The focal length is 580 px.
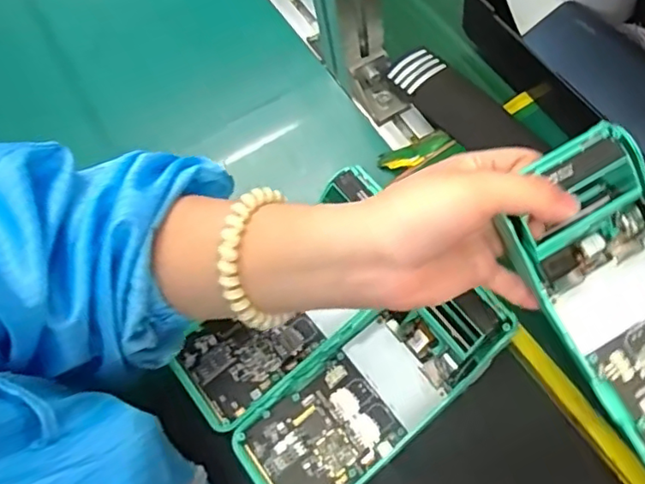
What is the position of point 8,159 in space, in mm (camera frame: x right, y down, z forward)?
(-141, -41, 298)

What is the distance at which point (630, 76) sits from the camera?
40.0 cm

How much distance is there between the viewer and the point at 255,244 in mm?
293

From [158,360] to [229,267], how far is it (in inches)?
3.53

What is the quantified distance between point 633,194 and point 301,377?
229mm

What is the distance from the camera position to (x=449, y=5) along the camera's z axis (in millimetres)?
605

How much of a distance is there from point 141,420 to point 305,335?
135 mm

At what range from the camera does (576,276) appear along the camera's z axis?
0.291 m

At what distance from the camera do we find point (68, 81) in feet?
5.869

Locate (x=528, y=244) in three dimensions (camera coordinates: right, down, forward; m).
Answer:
(0.098, 0.001, 0.263)

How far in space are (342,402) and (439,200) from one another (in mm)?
175

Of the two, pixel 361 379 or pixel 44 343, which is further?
pixel 361 379

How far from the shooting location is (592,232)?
0.278m

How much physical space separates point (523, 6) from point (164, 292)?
35.8 centimetres

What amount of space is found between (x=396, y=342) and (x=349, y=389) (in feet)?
0.135

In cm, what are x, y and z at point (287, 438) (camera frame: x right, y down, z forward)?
(-1.6, 11.4, 37.5)

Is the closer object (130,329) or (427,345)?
(130,329)

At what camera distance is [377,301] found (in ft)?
0.903

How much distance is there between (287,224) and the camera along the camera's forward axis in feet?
0.960

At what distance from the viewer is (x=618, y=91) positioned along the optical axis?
398 millimetres

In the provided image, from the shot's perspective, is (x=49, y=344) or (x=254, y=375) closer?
(x=49, y=344)
